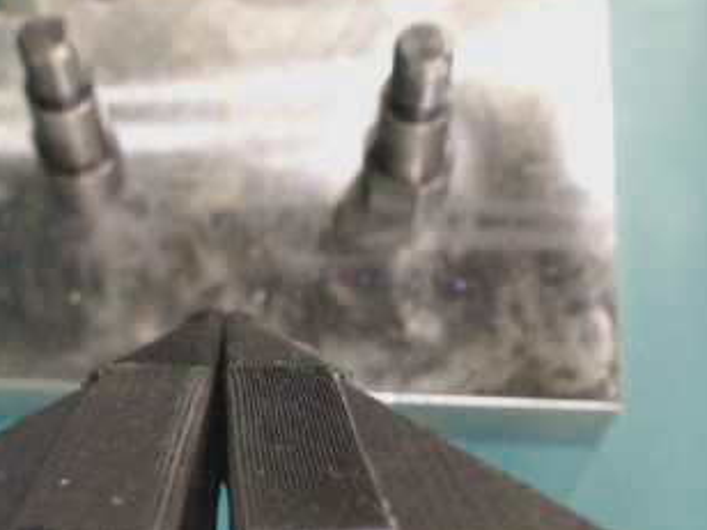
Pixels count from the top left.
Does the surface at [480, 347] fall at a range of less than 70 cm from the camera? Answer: Yes
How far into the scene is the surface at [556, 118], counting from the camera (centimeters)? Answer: 32 cm
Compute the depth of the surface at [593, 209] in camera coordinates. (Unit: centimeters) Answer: 31 cm
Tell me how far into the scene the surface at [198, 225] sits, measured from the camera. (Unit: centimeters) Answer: 31 cm
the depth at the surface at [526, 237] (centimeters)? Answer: 31 cm
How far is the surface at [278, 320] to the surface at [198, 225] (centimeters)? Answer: 3 cm
